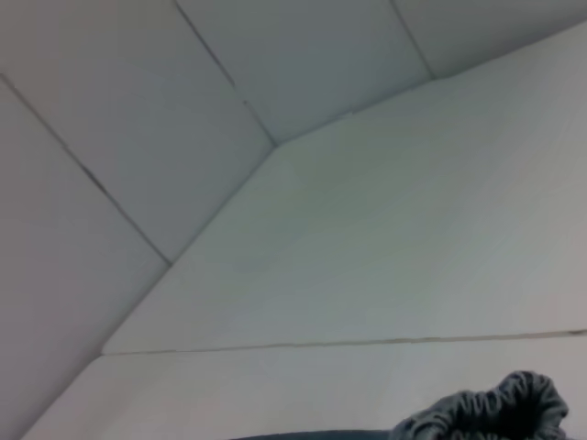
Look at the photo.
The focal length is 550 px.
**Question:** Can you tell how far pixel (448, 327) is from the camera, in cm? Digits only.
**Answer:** 44.6

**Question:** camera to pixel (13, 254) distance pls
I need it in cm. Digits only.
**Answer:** 80.9

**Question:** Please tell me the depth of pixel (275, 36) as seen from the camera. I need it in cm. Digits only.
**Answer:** 102.7

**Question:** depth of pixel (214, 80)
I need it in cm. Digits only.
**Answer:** 110.6

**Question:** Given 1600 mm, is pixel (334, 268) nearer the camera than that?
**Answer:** Yes

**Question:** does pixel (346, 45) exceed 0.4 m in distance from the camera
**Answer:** Yes

